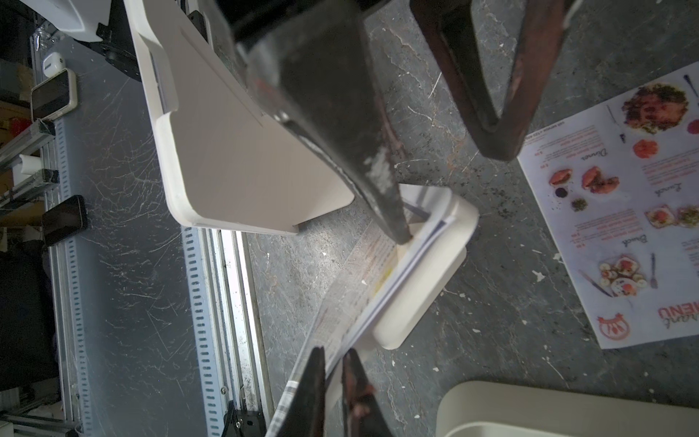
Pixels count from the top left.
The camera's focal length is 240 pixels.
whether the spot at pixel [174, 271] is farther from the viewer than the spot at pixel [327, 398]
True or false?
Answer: True.
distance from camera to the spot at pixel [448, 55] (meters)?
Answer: 0.104
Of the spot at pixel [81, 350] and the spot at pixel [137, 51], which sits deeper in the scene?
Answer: spot at pixel [81, 350]
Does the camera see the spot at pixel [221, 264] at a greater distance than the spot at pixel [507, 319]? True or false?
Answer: True.
